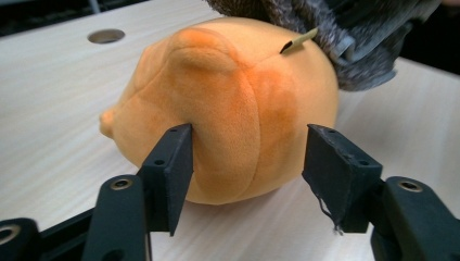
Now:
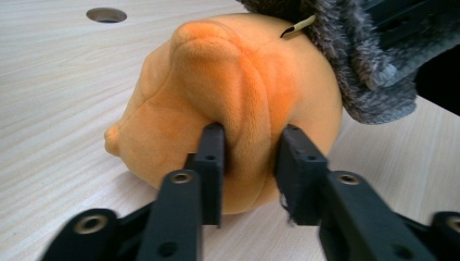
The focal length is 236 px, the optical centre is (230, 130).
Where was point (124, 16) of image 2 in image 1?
[122, 34]
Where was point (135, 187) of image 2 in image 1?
hidden
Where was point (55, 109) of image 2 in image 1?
[64, 129]
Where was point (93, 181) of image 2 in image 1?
hidden
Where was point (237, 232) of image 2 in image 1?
[241, 226]
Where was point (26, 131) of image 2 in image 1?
[39, 152]
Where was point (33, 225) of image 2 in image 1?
hidden
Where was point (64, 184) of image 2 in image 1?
[74, 197]
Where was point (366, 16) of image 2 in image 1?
moved
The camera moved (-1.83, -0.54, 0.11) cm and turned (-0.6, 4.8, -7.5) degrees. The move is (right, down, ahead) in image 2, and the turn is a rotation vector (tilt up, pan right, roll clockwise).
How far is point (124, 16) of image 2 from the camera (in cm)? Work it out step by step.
Same point in image 1: (122, 34)
Lens distortion: small
Corrected for the turn = (122, 34) rotated by (0.6, -4.8, 7.5) degrees = (111, 12)
Parallax in x = 111 - 124 = -13 px
Pixels from centre = 111 - 230 = -119 px
Depth = (focal length * move right - pixels from centre * move ahead) / parallax = (236 * (-1.83) - (-119) * 0.11) / (-13) = (-431.88 - (-13.09)) / (-13) = -418.79 / (-13) = 32.2 cm
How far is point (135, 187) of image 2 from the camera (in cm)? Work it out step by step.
Same point in image 1: hidden, so can't triangulate
Depth by eye: about 15.9 cm
